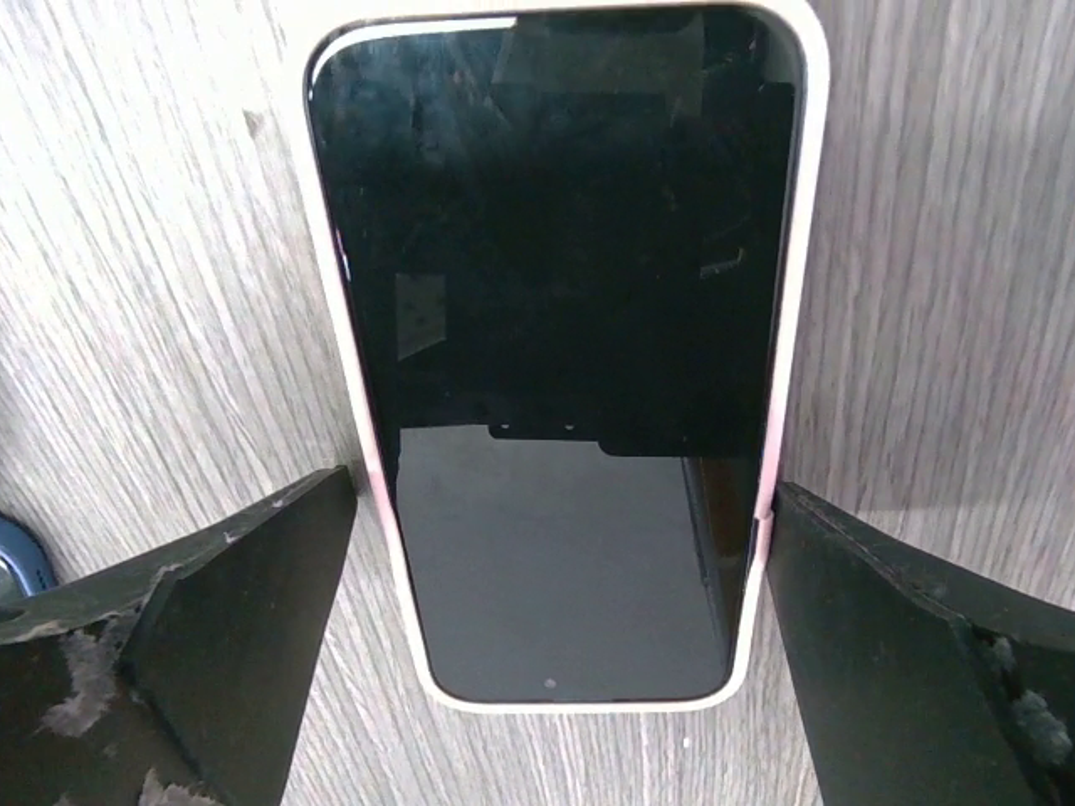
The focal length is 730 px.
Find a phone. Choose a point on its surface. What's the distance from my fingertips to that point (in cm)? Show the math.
Where the fingertips would meet: pixel (551, 487), depth ≈ 14.9 cm
Phone: pixel (560, 158), depth ≈ 10.8 cm
Ahead = object depth − fingertip depth = 10.8 − 14.9 = -4.1 cm
Right of the fingertips ≈ 0.2 cm
Down from the fingertips ≈ -5.4 cm
Straight-line distance = √(ahead² + right² + down²) = √((-4.1)² + 0.2² + (-5.4)²) = 6.8 cm
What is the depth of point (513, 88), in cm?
10.3
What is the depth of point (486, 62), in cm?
10.2
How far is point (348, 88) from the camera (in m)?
0.104
